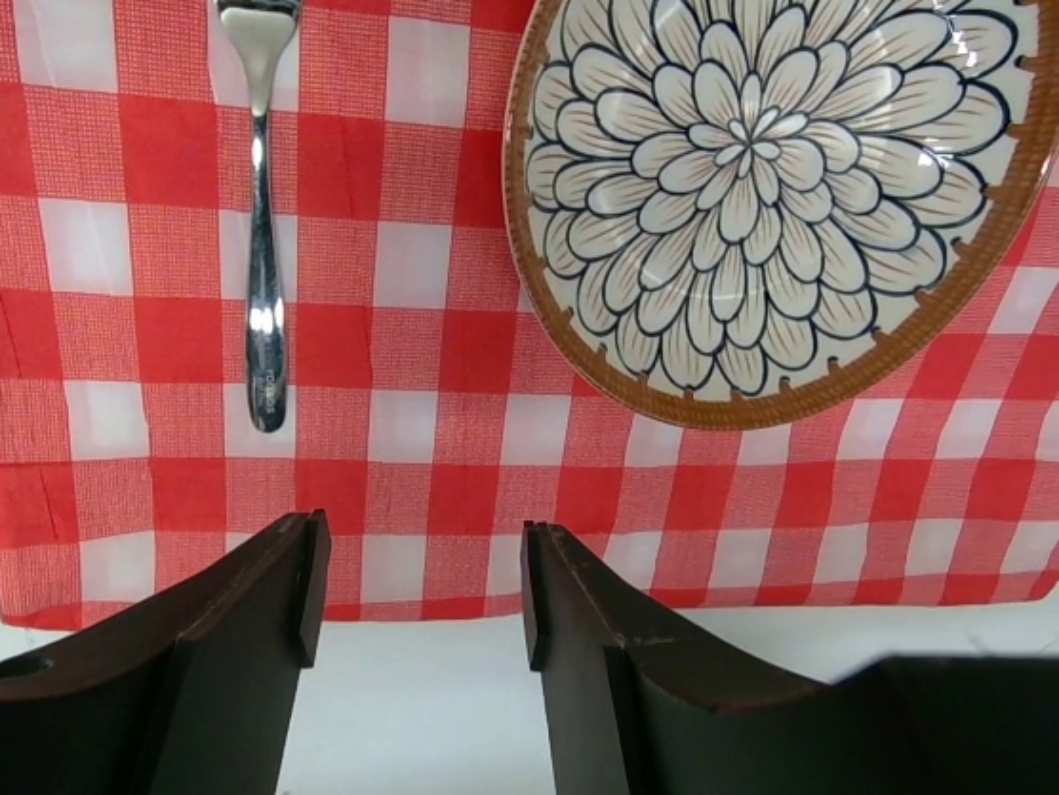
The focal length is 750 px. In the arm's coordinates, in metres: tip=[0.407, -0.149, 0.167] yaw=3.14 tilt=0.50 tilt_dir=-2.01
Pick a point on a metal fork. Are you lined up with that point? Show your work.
Metal fork: at (261, 16)
Going straight down, the gripper lands at: (346, 334)
Offset right in the image ≈ -0.021 m
Offset up in the image ≈ 0.104 m
Image right, in the arm's axes = (cos(yaw), sin(yaw)) = (cos(3.14), sin(3.14)) = (-1.000, 0.002)
Image up, in the arm's axes = (-sin(yaw), cos(yaw)) = (-0.002, -1.000)
Move = offset right × image right + offset up × image up = -0.021 × (-1.000, 0.002) + 0.104 × (-0.002, -1.000) = (0.021, -0.104) m
Target = tip + move = (0.407, -0.149) + (0.021, -0.104) = (0.428, -0.253) m
Distance to move = √(0.021² + (-0.104)²) = 0.106 m
Lined up (within 0.02 m)? 0.106 ≥ 0.02, so no
